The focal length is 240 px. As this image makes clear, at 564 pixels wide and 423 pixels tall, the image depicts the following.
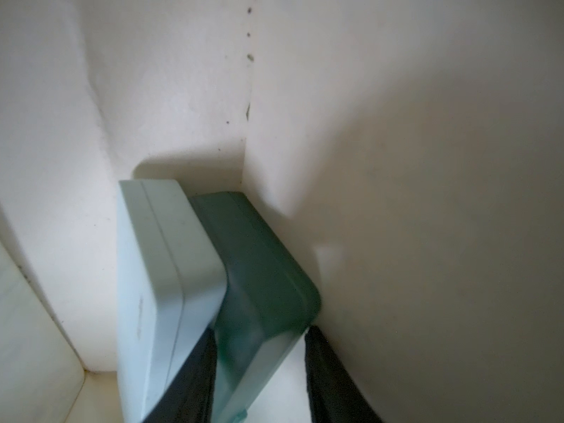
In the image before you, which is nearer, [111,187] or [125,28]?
[125,28]

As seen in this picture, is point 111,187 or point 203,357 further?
point 111,187

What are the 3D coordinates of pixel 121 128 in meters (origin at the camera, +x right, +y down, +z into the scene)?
(-0.065, -0.031, 0.090)

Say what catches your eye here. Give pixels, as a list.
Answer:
- dark green pencil case [257,263]

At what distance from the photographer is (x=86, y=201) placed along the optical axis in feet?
0.34

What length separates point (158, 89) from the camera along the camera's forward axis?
85 mm

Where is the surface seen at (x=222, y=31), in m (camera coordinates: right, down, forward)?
(-0.021, -0.058, 0.080)

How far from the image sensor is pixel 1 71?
0.07 meters

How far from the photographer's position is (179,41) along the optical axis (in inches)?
3.05

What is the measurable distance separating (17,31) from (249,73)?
0.07 metres

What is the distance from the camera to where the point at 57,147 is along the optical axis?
0.285 feet

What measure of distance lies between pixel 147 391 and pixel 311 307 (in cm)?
8.6

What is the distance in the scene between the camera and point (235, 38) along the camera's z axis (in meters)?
0.08

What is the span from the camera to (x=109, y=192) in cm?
10.6

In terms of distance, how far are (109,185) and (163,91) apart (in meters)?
0.05

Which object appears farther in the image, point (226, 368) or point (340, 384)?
point (226, 368)

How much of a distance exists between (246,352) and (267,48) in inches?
3.81

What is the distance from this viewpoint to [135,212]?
0.09m
